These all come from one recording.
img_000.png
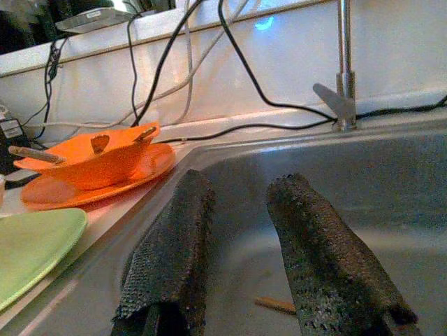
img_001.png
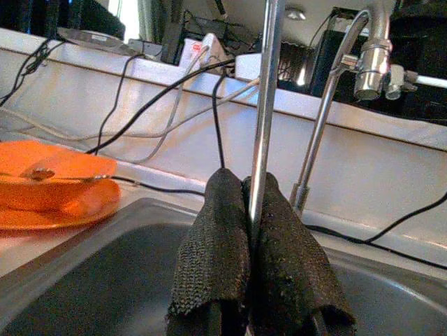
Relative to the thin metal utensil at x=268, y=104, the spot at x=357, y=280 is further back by 34.1 cm.
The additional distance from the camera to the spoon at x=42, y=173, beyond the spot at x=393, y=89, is 3.8 cm.
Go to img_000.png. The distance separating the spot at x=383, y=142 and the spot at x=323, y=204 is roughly 38.2 cm.
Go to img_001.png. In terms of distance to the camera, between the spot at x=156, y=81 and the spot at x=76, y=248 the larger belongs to the spot at x=156, y=81.
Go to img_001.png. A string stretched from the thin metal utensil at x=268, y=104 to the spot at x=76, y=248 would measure 30.9 cm.
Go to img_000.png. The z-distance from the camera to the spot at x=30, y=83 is 61.8 cm.
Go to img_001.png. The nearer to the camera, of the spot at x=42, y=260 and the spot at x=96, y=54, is the spot at x=42, y=260.
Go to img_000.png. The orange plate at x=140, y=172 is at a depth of 40.5 cm.
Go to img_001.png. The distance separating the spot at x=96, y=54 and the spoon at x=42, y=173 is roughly 31.8 cm.
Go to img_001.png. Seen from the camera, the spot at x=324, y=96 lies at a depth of 42.2 cm.
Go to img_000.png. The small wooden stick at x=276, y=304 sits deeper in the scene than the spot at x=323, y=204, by 29.0 cm.
